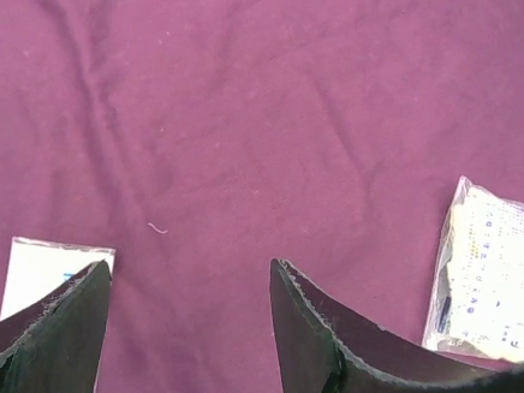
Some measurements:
<question>With the least rotation, the arm should get the labelled packet at <514, 262> off the edge of the image. Should the camera yaw right or left?</question>
<answer>Left</answer>
<question>Does a rightward nudge carry the labelled packet at <514, 262> toward the centre or away from the centre of the image?</question>
<answer>Away from the centre</answer>
